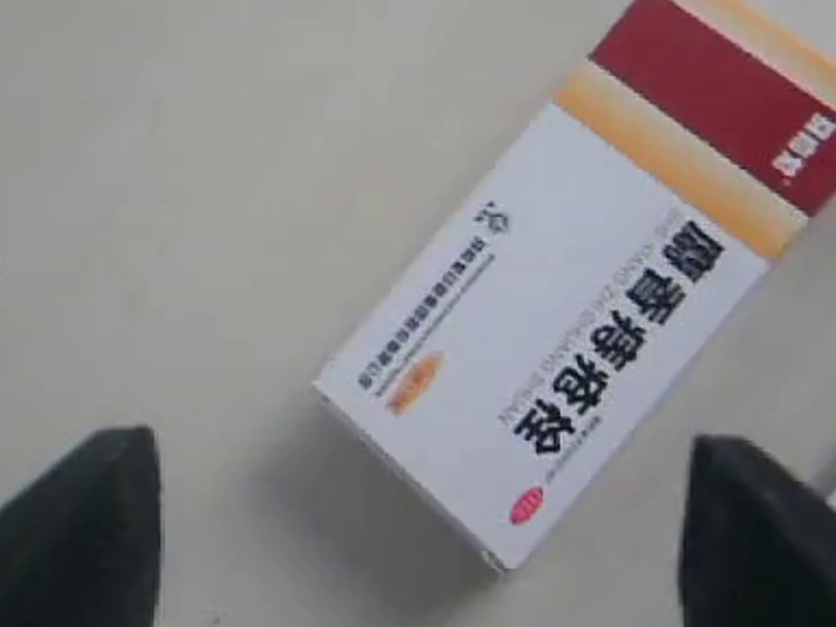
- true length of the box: 12 centimetres
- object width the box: 6 centimetres
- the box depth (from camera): 23 centimetres
